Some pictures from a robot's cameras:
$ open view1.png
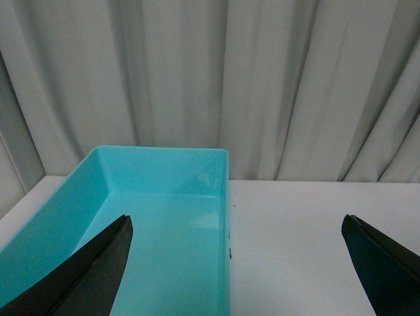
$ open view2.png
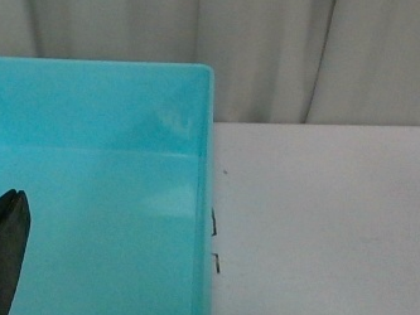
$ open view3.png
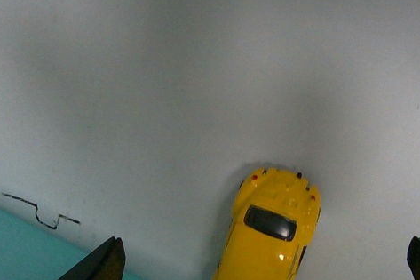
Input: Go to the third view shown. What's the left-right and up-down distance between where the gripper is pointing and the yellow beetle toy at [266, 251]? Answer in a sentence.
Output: Getting the TCP in line with the yellow beetle toy at [266, 251] takes 0.009 m to the right and 0.051 m down.
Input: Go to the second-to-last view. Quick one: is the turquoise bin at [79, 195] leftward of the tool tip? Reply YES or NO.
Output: YES
